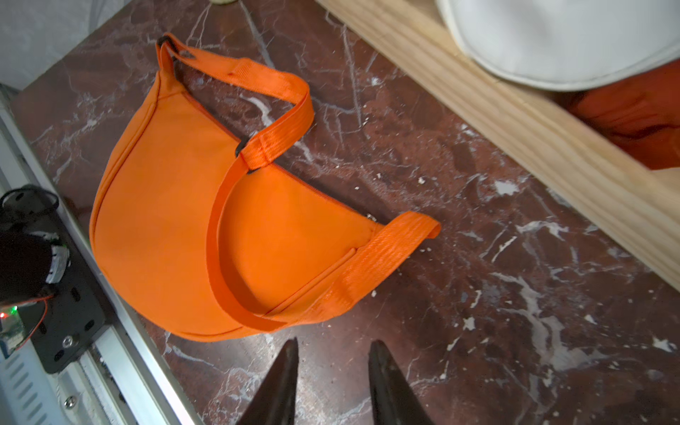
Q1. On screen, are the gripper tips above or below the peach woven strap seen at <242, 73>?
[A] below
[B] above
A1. [A] below

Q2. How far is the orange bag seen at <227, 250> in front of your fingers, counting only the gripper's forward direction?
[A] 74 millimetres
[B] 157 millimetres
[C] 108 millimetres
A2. [C] 108 millimetres

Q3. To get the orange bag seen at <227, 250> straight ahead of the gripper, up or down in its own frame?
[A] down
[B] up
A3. [A] down

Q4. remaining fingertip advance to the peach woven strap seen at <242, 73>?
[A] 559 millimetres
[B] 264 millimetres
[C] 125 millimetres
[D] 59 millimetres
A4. [B] 264 millimetres

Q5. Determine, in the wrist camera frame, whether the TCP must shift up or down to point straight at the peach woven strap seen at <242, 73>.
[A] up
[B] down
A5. [A] up

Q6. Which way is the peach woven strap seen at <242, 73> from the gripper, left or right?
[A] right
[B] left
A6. [B] left

